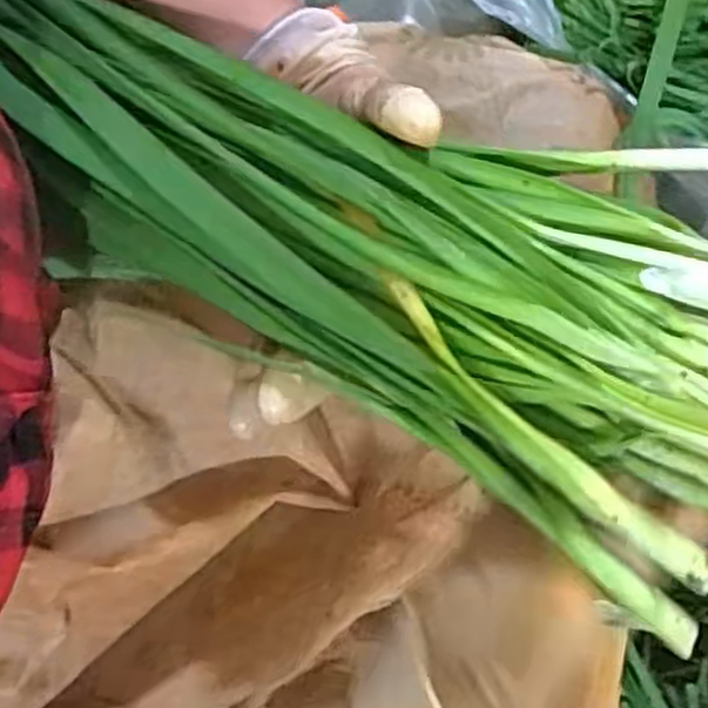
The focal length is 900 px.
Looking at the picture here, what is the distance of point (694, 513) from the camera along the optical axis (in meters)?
0.281

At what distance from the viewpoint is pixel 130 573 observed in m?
0.364

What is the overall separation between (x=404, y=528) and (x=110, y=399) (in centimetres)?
19.5

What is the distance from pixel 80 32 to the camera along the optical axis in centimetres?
33.3

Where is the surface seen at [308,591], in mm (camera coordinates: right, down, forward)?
(-20, 118, 474)

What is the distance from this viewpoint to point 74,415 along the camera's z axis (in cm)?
35.9

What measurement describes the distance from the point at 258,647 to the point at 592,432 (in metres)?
0.234

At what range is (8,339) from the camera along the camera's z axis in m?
0.282

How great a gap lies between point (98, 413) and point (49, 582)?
0.202ft

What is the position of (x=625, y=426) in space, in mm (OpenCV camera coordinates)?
(89, 24, 287)

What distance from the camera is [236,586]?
47.5cm

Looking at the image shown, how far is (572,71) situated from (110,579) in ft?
1.123

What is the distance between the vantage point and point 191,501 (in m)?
0.407

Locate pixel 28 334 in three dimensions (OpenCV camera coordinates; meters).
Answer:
(-0.093, -0.007, 0.283)

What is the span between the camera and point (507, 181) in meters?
0.310

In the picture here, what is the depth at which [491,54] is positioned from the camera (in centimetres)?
49.6
